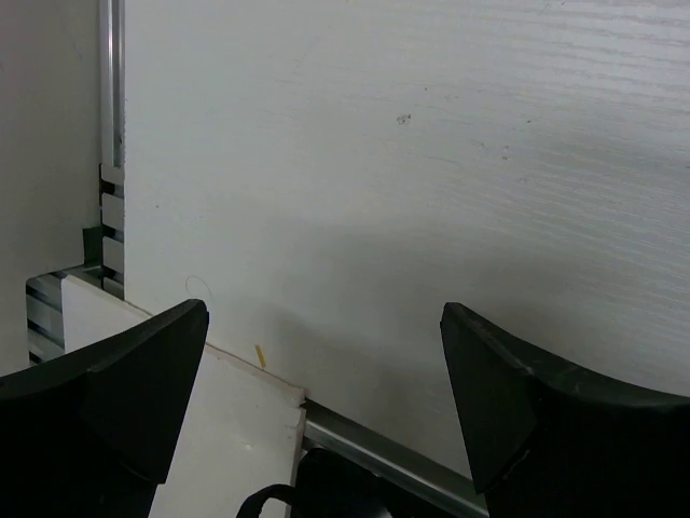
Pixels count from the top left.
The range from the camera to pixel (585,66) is 0.123 m.
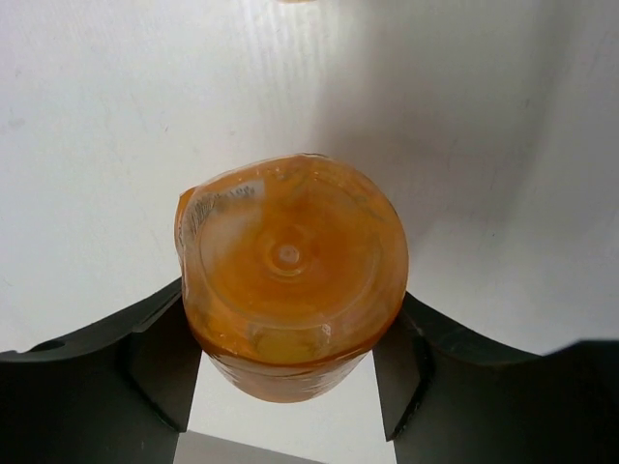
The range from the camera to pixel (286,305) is 0.093 m.
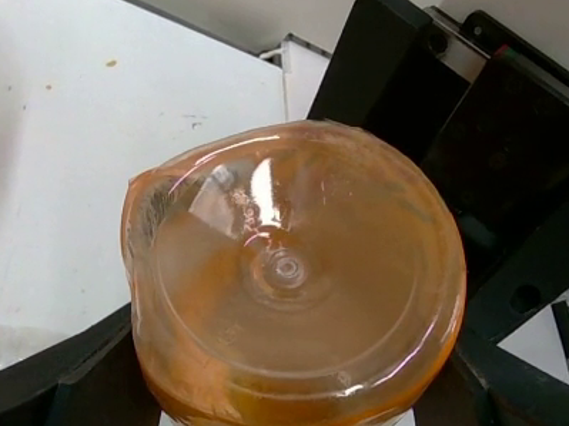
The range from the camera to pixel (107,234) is 0.519 m.
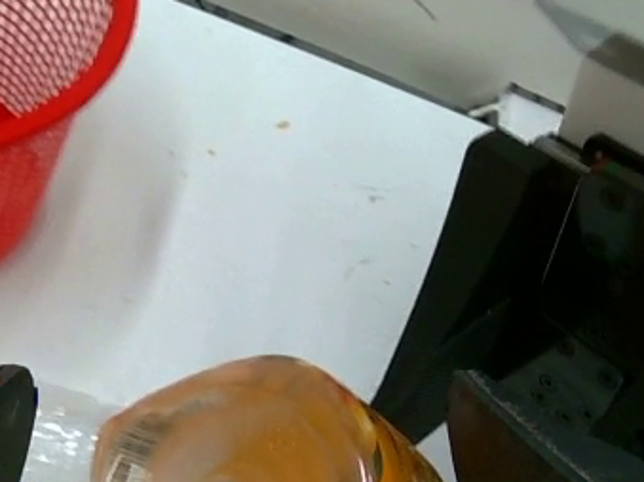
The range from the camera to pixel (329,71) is 0.756 m.
